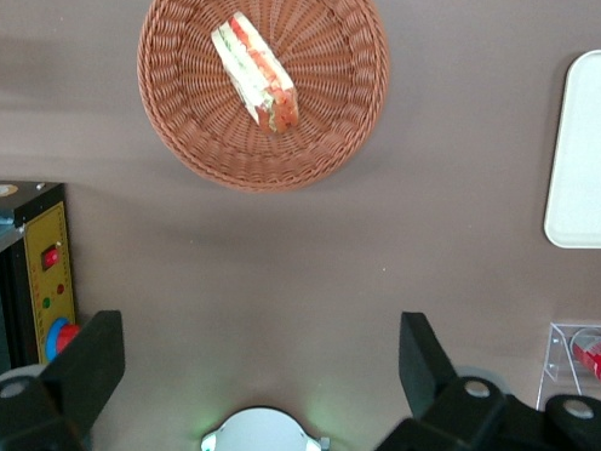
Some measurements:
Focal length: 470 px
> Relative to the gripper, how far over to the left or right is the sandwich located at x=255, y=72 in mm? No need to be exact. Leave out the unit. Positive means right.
-34
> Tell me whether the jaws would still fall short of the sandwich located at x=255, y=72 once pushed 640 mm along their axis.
nope
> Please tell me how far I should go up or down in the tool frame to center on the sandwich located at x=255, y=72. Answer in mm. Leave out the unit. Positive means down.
-97
